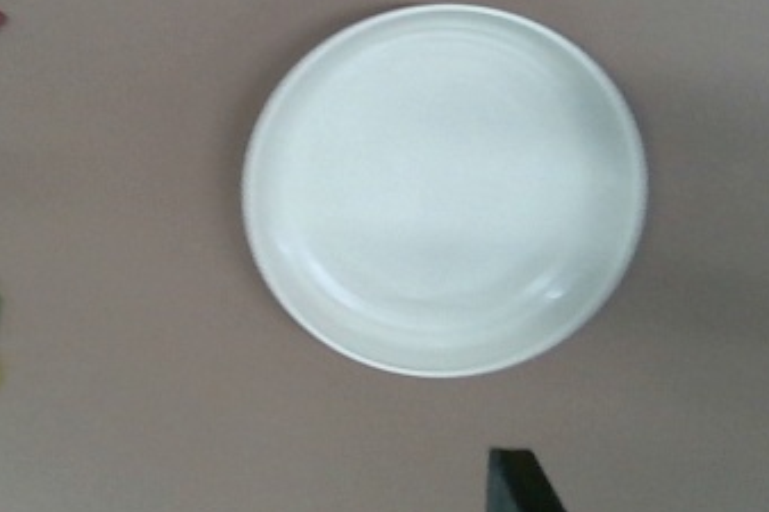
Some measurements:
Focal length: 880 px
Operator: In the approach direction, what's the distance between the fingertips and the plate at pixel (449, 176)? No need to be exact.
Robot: approximately 0.30 metres
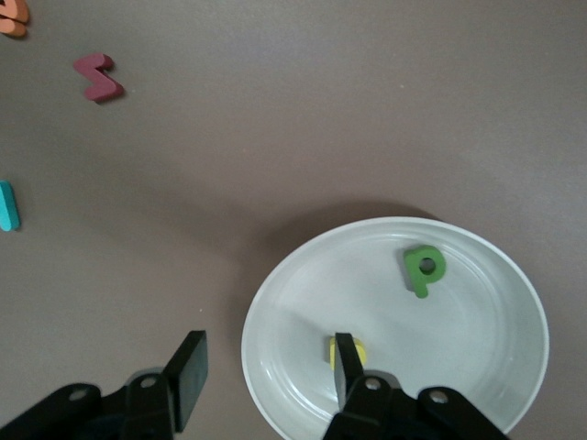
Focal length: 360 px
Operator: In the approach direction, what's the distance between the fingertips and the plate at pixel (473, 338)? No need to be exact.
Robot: approximately 0.08 metres
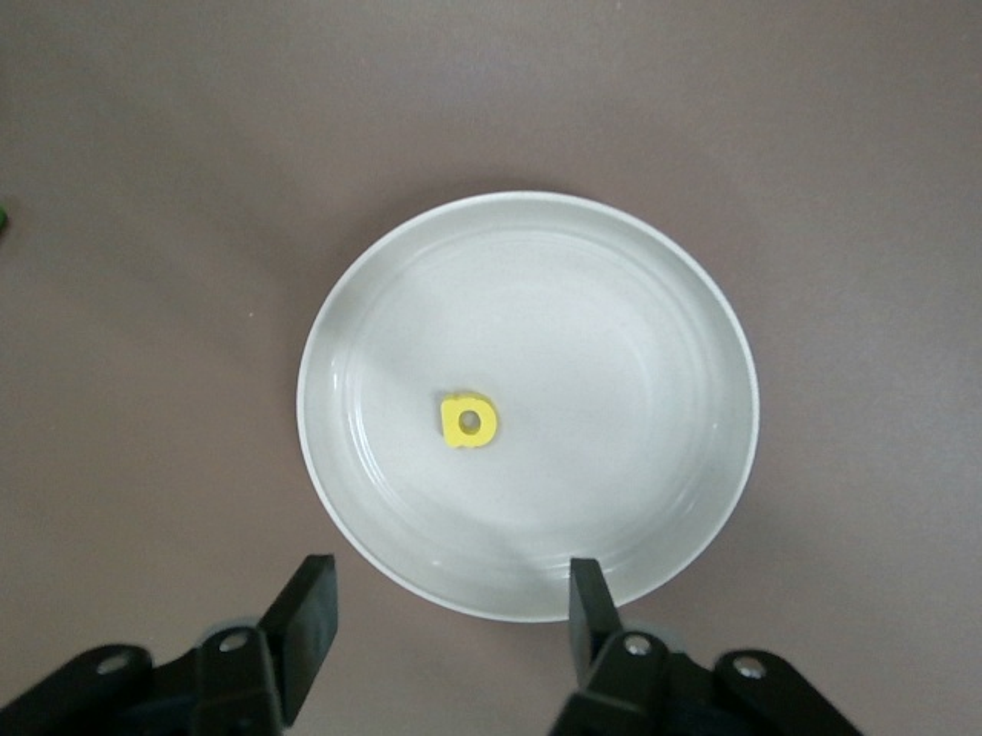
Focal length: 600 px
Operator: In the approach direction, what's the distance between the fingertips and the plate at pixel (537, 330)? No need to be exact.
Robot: approximately 0.11 metres
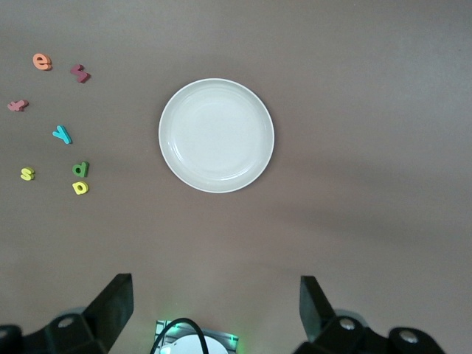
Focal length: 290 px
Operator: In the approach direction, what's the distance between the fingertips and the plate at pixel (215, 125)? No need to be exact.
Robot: approximately 0.35 metres
